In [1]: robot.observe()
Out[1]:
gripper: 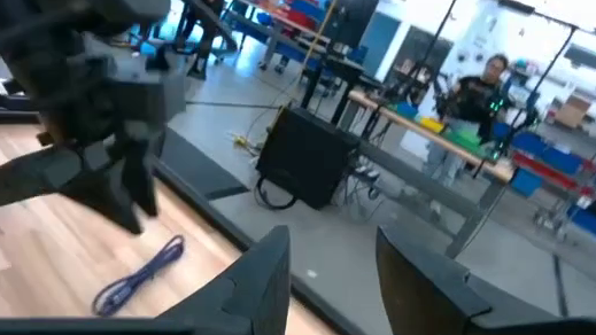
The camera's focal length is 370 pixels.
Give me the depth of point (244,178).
2.71 metres
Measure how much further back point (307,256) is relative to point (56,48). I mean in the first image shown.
1.92 metres
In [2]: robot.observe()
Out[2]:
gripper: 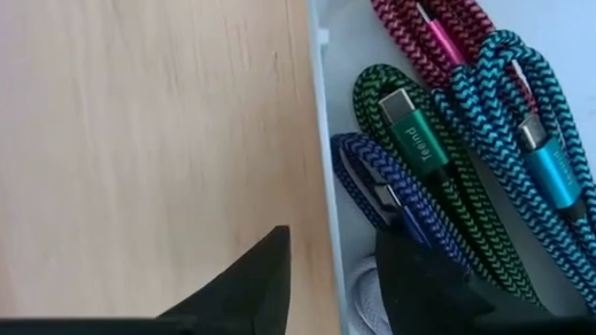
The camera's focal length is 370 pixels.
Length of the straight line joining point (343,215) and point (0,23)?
0.13 metres
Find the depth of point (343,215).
0.12 metres
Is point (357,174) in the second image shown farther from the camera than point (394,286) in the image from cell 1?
yes
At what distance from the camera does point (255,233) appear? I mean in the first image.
2.16 metres
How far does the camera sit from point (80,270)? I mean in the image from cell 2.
0.13 metres
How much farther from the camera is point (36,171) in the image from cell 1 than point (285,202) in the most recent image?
0.10 metres
